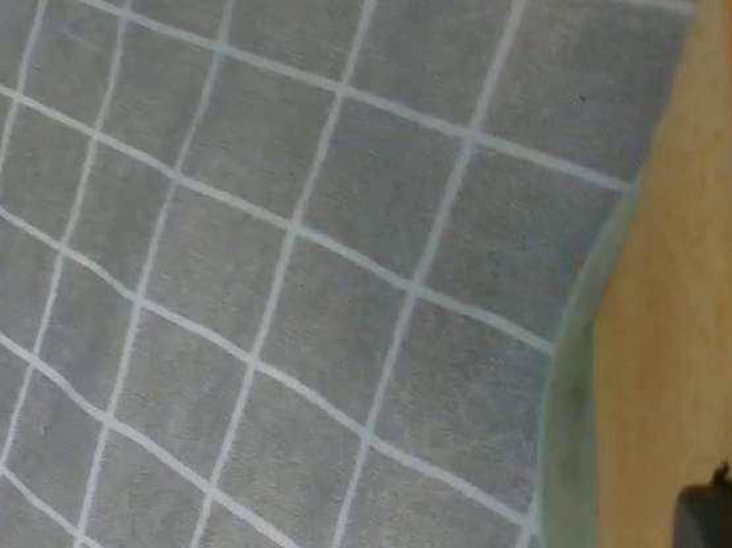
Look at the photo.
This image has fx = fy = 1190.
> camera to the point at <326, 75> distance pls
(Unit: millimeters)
About 314 millimeters
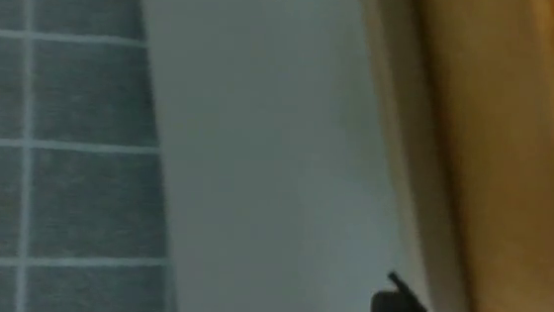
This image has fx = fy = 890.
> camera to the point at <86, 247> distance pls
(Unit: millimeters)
About 297 millimeters
